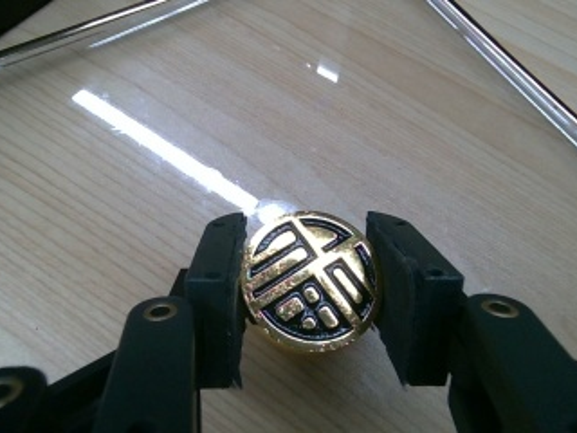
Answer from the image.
The scene depth at the gold knob located at (x=311, y=291) is 8 centimeters.
To fit around the gold knob located at (x=311, y=291), the fingers should spread 3 centimeters.
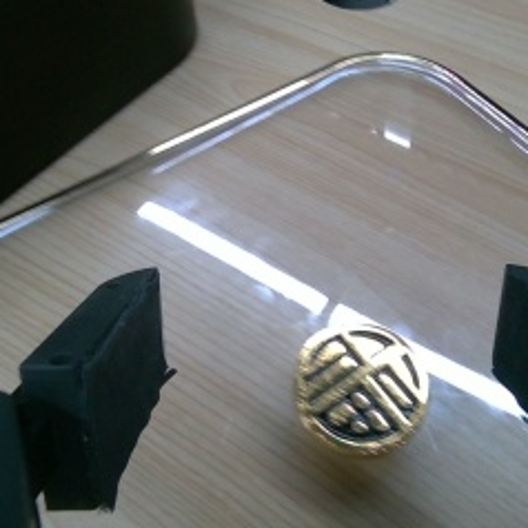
The scene depth at the gold knob located at (x=362, y=378) is 12 centimeters.
